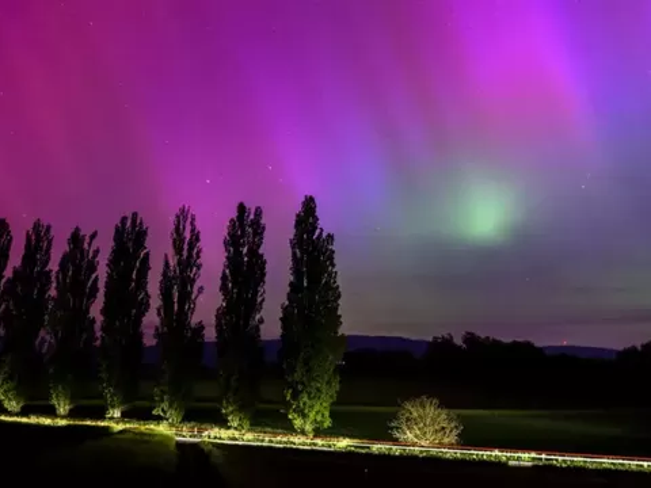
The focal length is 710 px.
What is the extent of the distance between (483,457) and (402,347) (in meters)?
49.5

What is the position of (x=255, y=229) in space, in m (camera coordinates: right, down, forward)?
(-3.80, -0.77, 38.91)

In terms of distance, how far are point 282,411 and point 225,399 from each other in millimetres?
5770

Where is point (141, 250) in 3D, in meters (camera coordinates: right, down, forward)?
(-10.86, 0.36, 42.34)

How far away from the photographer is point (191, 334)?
38.1 meters

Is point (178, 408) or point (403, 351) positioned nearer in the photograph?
point (178, 408)

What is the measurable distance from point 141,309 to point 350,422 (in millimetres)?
13512

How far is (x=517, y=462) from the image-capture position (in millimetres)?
26564

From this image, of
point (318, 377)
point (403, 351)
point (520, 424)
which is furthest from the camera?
point (403, 351)

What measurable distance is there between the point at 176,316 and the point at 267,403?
43.1 feet

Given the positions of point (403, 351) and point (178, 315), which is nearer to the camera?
point (178, 315)

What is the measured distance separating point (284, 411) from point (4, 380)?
15710 mm

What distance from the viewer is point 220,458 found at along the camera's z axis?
84.6 feet

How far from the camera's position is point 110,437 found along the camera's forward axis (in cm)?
2557

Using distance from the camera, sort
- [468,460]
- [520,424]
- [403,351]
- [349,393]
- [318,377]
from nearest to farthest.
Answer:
[468,460] → [318,377] → [520,424] → [349,393] → [403,351]

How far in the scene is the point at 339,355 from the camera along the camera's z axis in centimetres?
3434

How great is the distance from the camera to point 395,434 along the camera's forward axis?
32255 millimetres

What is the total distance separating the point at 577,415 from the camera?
47638mm

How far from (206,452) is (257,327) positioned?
33.1 ft

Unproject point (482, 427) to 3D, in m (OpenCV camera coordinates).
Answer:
(8.99, 10.55, 40.92)

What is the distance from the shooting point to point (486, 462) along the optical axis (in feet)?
87.0

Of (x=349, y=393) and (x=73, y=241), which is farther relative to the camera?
(x=349, y=393)

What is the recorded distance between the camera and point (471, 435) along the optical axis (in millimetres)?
37404
